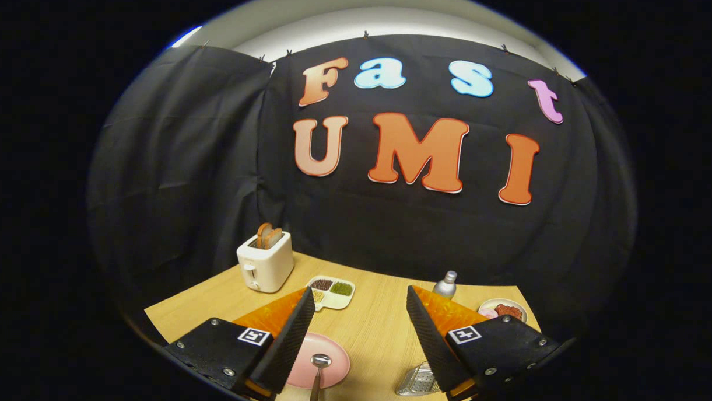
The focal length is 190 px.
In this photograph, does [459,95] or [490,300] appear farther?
[459,95]

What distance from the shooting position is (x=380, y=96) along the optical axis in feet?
2.17

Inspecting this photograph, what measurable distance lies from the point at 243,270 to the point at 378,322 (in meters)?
0.43

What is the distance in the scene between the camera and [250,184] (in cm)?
94.4

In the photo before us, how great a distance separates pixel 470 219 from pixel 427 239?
0.630ft

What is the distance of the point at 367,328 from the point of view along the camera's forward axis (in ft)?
1.30

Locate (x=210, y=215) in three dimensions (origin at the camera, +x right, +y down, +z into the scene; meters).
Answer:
(-0.770, 0.074, 0.791)

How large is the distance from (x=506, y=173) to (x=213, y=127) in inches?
51.64

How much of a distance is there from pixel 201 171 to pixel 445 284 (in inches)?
44.07

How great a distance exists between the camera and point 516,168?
1.642 ft

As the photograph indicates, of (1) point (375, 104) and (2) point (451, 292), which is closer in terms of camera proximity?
(2) point (451, 292)

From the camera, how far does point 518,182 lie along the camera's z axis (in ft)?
1.66

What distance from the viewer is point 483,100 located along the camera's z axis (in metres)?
0.50

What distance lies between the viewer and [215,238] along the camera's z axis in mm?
825

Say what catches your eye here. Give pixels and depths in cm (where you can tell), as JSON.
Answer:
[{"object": "silver bottle", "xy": [446, 285], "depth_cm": 38.6}, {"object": "pink plate", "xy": [333, 358]}, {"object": "wire cutlery holder", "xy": [418, 381]}, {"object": "white toaster", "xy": [266, 262], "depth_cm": 48.0}]

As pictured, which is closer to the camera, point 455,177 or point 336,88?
point 455,177

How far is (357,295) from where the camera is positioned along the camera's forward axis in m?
0.55

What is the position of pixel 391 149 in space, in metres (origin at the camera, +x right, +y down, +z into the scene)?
(0.133, -0.222, 0.692)
